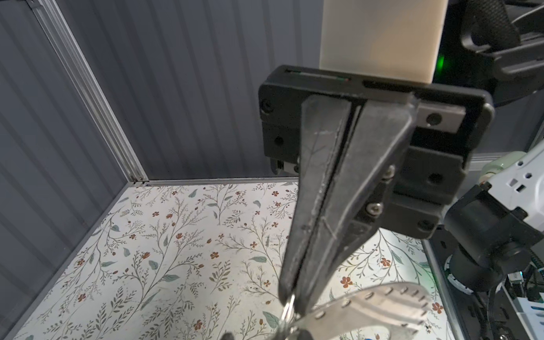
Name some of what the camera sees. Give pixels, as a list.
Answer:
- keyring [376,306]

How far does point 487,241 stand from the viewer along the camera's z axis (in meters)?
0.310

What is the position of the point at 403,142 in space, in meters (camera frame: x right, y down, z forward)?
(0.050, -0.009, 0.104)

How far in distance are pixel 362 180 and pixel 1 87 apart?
2.184 feet

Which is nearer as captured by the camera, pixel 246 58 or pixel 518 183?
pixel 518 183

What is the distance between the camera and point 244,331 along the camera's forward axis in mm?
386

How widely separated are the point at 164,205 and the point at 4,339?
0.360 meters

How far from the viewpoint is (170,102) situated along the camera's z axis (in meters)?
0.659

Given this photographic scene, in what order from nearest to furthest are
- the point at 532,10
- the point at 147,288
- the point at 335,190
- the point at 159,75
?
the point at 335,190 → the point at 532,10 → the point at 147,288 → the point at 159,75

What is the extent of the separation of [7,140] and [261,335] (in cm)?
56.4

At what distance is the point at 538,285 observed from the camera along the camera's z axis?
1.264 feet

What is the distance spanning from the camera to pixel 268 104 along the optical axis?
0.141 metres

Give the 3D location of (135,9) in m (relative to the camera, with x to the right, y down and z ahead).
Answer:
(-0.276, -0.299, 0.552)

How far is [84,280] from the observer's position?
499 millimetres

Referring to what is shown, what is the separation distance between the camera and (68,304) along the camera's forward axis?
46.1 centimetres

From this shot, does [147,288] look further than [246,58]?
No

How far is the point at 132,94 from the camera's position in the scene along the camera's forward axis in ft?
2.167

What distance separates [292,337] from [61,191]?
68.5 cm
